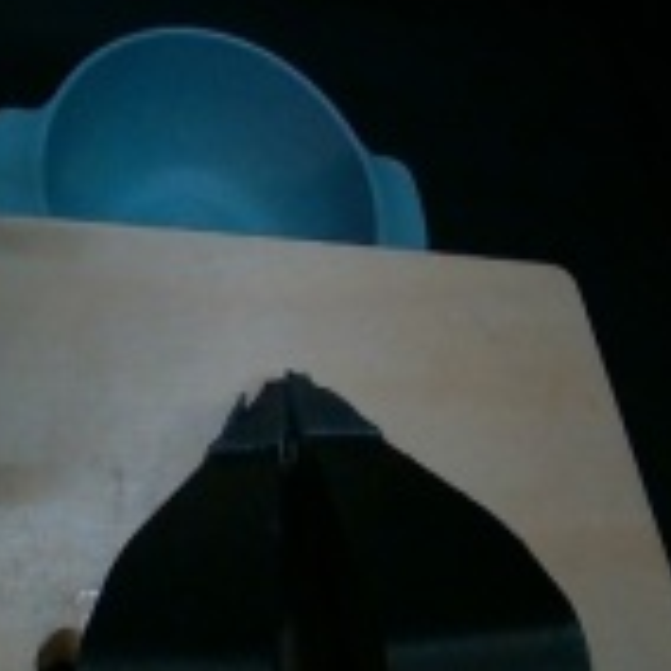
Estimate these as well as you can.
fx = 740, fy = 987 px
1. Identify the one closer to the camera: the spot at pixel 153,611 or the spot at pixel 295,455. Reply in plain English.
It's the spot at pixel 153,611.
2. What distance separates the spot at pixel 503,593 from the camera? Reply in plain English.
It's roughly 0.080 metres from the lens.
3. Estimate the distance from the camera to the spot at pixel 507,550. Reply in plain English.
0.087 metres.
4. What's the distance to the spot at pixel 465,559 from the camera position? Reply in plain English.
Its depth is about 0.086 metres.
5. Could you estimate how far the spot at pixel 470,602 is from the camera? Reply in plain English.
The depth is 0.079 metres.
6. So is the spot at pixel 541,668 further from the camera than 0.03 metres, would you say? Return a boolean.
true
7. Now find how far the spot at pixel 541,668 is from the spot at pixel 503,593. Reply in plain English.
0.007 metres
